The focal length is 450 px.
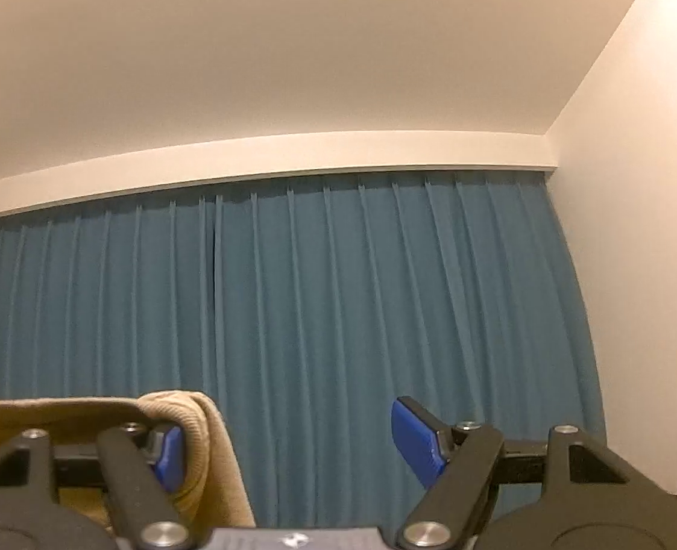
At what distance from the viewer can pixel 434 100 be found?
1.81m

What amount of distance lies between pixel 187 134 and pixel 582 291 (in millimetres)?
1960

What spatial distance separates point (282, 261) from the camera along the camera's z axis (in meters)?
1.91

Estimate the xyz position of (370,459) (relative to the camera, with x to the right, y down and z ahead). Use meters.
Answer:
(0.137, 0.726, 1.664)

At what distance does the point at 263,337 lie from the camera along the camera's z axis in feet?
5.89

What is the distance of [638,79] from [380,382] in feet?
5.30

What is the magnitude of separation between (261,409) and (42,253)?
132.0 centimetres

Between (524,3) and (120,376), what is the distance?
2.15 meters

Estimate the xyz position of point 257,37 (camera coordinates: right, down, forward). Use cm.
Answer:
(-25.9, -82.2, 136.4)

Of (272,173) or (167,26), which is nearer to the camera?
(167,26)

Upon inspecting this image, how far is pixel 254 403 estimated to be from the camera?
1701 mm

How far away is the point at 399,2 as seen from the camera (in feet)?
4.16

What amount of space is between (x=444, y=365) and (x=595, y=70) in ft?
4.77

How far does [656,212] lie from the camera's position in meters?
1.36

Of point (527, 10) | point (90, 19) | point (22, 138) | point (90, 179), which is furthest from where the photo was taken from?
point (90, 179)

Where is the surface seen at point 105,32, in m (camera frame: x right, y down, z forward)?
(-0.744, -0.821, 1.174)

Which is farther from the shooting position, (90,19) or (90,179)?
(90,179)

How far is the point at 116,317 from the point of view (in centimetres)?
178.1

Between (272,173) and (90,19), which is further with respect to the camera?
(272,173)

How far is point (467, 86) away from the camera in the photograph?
5.648 ft

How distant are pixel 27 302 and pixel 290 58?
1626mm

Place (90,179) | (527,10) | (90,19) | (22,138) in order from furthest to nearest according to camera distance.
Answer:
(90,179)
(22,138)
(527,10)
(90,19)

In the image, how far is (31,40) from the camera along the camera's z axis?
1080 millimetres
